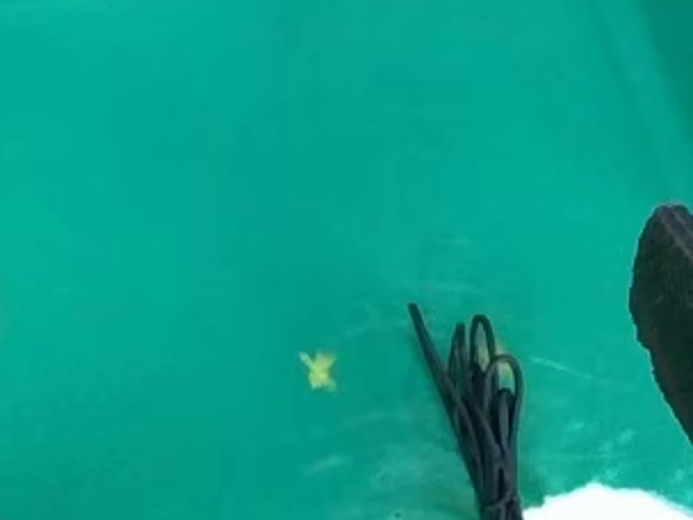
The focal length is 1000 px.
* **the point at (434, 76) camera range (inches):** 17.0
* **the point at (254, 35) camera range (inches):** 16.7
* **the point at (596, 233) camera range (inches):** 16.4
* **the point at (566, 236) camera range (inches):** 16.4
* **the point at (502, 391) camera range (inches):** 15.0
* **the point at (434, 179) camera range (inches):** 16.3
